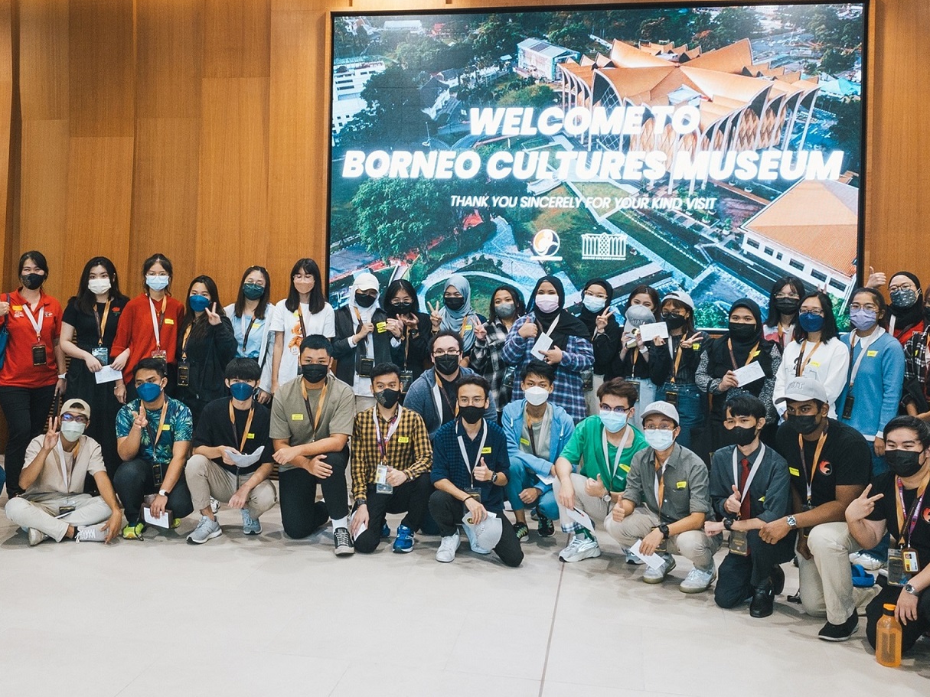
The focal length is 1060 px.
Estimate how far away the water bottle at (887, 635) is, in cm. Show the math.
Opposite edges: (889, 603), (888, 666)
True size ≈ 26.2 cm
Size in the image = √((889 - 888)² + (666 - 603)²) = 63 px
Depth = focal length × true size / size in the image = 1060 × 26.2 / 63 = 440.8 cm
